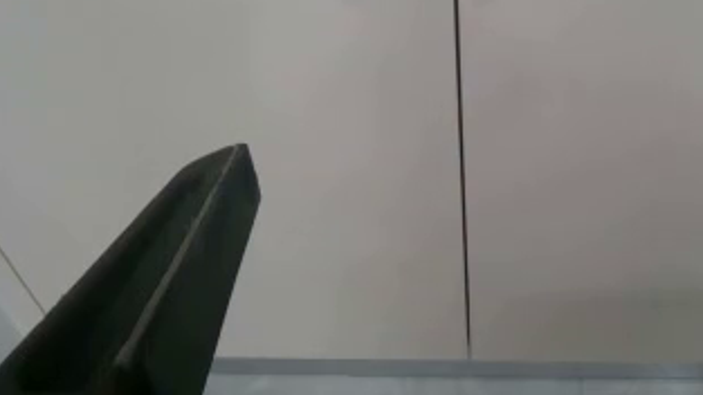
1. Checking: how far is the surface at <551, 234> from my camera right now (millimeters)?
576 millimeters
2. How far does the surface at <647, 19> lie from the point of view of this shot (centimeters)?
42.6 centimeters
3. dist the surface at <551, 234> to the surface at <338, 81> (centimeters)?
21.6 centimeters
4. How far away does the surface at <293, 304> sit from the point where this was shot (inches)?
26.9 inches
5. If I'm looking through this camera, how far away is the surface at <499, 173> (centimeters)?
53.5 centimeters
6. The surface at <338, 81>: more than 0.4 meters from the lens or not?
yes
